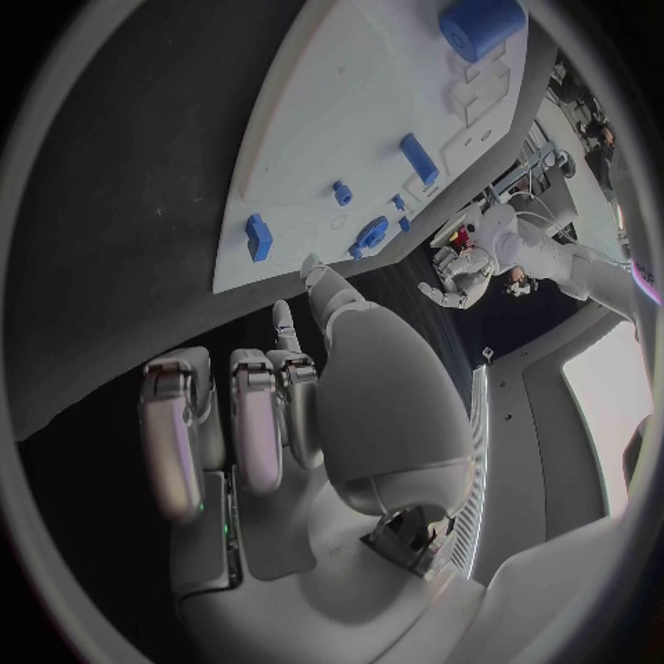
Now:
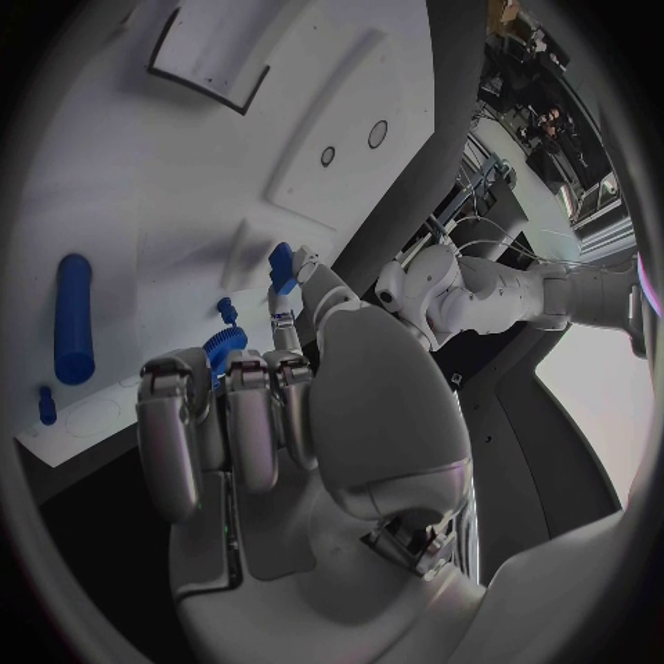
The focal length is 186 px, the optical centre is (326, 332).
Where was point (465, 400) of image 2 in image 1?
[493, 376]
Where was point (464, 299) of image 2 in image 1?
[519, 242]
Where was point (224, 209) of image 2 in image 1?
[429, 149]
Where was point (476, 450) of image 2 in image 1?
[496, 427]
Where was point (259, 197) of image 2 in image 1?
[438, 149]
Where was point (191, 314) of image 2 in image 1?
[385, 195]
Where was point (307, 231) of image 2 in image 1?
[440, 173]
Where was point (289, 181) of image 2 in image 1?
[451, 148]
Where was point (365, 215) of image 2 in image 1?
[460, 172]
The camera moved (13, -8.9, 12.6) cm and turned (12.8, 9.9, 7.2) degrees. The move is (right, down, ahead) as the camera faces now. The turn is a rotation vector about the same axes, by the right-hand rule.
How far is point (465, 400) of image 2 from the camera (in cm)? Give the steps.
Same point in image 1: (493, 376)
Lens distortion: too large to triangulate
Estimated depth ≈ 228.4 cm
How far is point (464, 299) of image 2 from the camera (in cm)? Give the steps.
Same point in image 1: (519, 242)
Lens distortion: too large to triangulate
Estimated depth ≈ 19.9 cm
